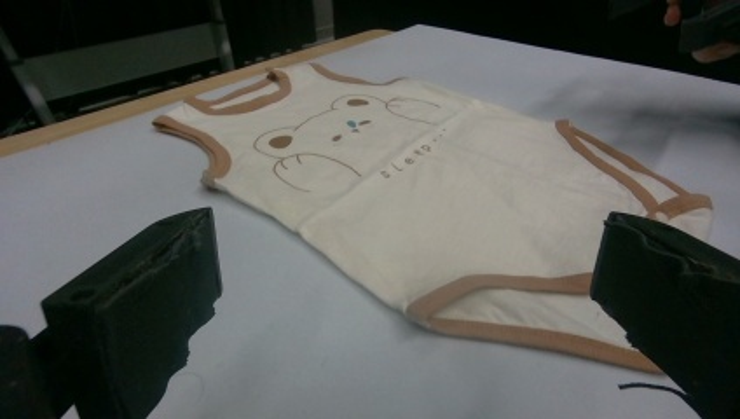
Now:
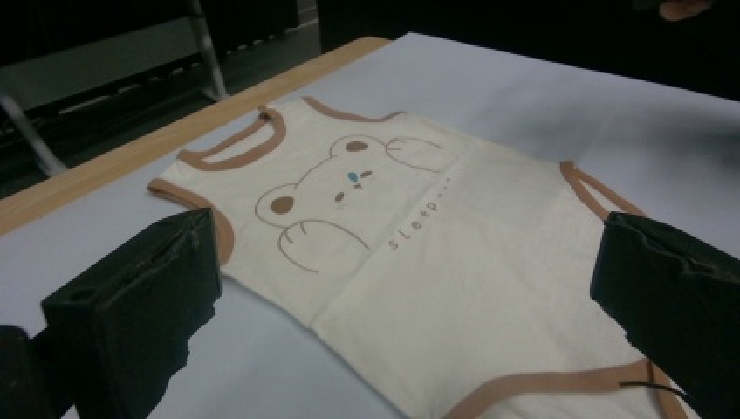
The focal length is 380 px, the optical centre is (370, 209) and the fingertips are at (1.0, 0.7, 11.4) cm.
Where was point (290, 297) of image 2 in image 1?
[280, 207]
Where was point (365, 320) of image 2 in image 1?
[351, 228]
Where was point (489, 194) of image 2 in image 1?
[483, 141]
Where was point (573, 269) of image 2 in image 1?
[562, 199]
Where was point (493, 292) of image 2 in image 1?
[480, 213]
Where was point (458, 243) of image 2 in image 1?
[449, 176]
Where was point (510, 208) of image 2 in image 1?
[503, 153]
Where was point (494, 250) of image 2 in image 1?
[485, 182]
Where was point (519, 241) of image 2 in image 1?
[510, 177]
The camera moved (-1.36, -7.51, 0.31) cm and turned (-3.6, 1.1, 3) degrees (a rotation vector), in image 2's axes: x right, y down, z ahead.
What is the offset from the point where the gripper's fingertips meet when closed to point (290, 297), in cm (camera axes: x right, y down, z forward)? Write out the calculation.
In image 1: (280, 207)
Lens distortion: small
With the camera's turn undone = (280, 207) rotated by (3.6, -1.1, -3) degrees = (271, 188)
Parallax in y = 188 − 297 = -109 px
Pixels from centre = 188 − 209 = -21 px
Depth = (focal length × move down − pixels from centre × move ahead) / parallax = (380 × (-7.51) − (-21) × 0.31) / (-109) = (-2853.8 − (-6.51)) / (-109) = -2847.29 / (-109) = 26.1 cm
Right of the camera = (x − centre x) × depth / focal length = (290 − 370) × 26.1 / 380 = -5.5 cm
Down from the camera = (y − centre y) × depth / focal length = (297 − 209) × 26.1 / 380 = 6.0 cm
From the fingertips = (right, down, depth) − fingertips = (-5.5, 6.0, 26.1) − (1.0, 0.7, 11.4) = (-6.5, 5.3, 14.7) cm
Between the fingers? no
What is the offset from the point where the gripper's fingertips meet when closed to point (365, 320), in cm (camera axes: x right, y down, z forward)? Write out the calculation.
In image 1: (351, 228)
Lens distortion: small
With the camera's turn undone = (351, 228) rotated by (3.6, -1.1, -3) degrees = (344, 205)
Parallax in y = 205 − 320 = -115 px
Pixels from centre = 205 − 209 = -4 px
Depth = (focal length × move down − pixels from centre × move ahead) / parallax = (380 × (-7.51) − (-4) × 0.31) / (-115) = (-2853.8 − (-1.24)) / (-115) = -2852.56 / (-115) = 24.8 cm
Right of the camera = (x − centre x) × depth / focal length = (365 − 370) × 24.8 / 380 = -0.3 cm
Down from the camera = (y − centre y) × depth / focal length = (320 − 209) × 24.8 / 380 = 7.2 cm
From the fingertips = (right, down, depth) − fingertips = (-0.3, 7.2, 24.8) − (1.0, 0.7, 11.4) = (-1.3, 6.5, 13.4) cm
Between the fingers? no
